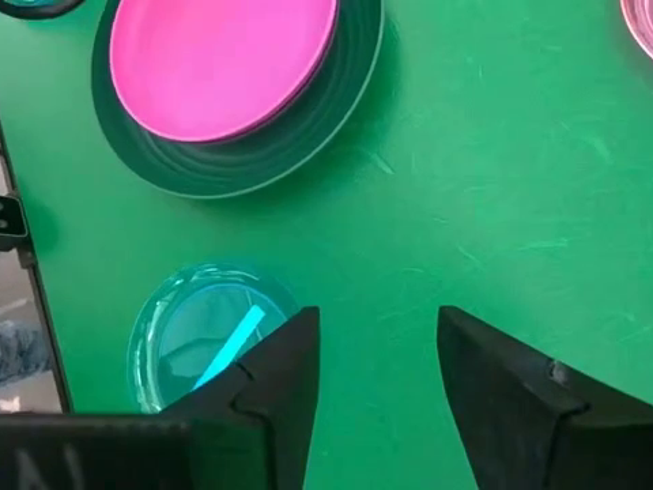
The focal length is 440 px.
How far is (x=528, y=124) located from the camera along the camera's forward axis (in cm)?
29.3

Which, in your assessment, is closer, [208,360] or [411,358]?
[411,358]

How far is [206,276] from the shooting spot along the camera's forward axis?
1.139 ft

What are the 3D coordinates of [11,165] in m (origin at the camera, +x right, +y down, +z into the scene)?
(-0.301, -0.076, 0.428)

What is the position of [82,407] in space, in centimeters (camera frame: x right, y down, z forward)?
(-20.2, 13.5, 36.8)

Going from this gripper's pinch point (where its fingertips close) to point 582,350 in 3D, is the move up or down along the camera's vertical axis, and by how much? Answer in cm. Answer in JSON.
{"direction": "down", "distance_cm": 4.5}

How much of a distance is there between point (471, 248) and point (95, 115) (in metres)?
0.315

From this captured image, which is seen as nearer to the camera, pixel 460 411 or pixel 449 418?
pixel 460 411

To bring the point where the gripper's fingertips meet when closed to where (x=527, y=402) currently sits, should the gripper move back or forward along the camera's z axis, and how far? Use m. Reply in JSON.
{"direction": "back", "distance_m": 0.043}

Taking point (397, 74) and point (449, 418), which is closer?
point (449, 418)

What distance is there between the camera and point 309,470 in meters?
0.306

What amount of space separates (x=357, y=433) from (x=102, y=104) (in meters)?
0.326

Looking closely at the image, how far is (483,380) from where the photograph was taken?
0.264 feet

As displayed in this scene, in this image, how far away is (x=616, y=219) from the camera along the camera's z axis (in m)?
0.269

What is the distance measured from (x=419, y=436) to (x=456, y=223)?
142 mm

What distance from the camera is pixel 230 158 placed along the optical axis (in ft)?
1.111

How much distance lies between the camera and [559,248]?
277 mm

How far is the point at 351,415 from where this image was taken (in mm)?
302

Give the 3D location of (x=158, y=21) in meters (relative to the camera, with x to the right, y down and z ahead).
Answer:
(-0.131, -0.174, 0.348)

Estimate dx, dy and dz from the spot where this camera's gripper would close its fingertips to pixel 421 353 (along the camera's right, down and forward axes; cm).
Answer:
(5.0, 5.3, 18.5)

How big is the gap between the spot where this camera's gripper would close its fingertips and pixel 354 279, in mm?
206

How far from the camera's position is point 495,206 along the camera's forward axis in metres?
0.292

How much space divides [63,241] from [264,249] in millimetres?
195

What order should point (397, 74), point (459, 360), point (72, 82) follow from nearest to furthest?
point (459, 360), point (397, 74), point (72, 82)

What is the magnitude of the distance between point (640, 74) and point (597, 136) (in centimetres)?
4.7

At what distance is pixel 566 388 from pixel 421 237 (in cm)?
24.3

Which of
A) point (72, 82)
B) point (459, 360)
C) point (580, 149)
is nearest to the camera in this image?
point (459, 360)
